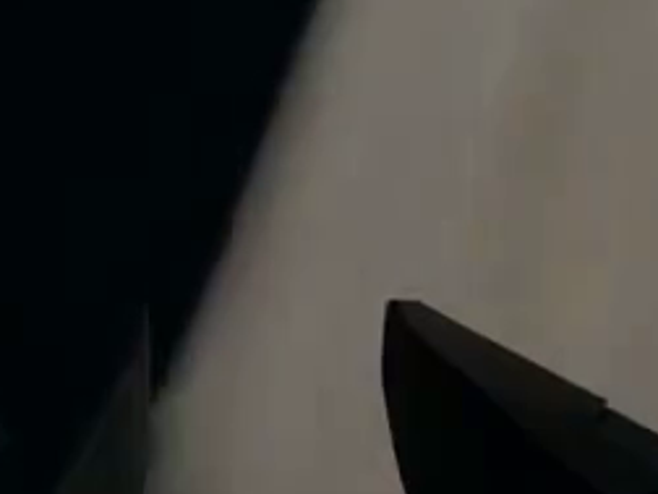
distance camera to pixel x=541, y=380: 8.7 centimeters.
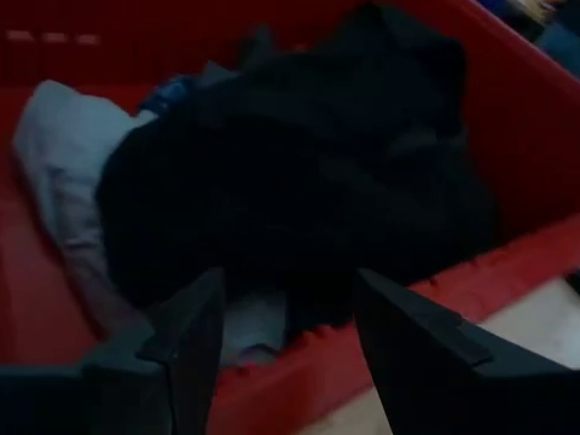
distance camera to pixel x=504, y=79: 51.9 centimeters.
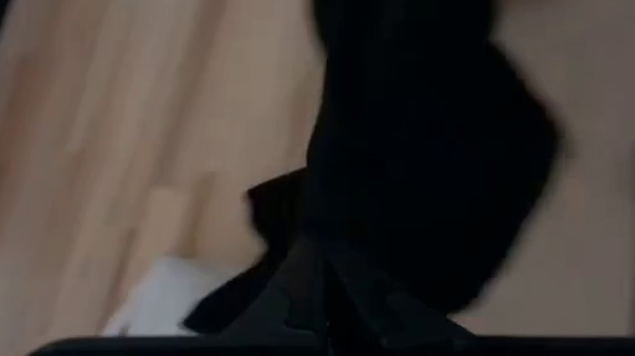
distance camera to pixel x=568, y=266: 38.4 centimeters.
